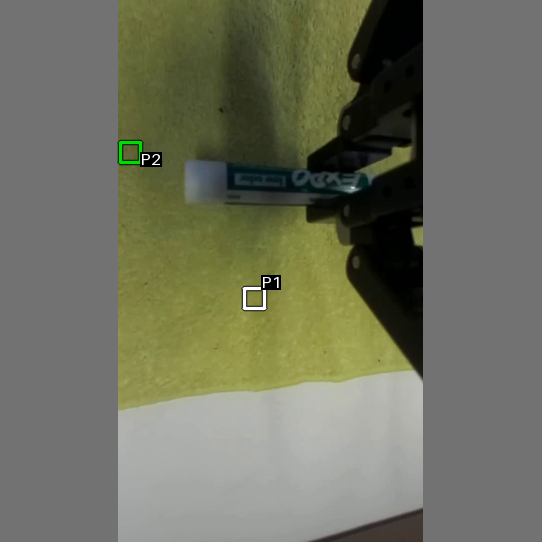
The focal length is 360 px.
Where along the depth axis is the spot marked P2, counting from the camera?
about 0.174 meters
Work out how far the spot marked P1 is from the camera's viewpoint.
about 0.205 meters
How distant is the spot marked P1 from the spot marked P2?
about 0.098 meters
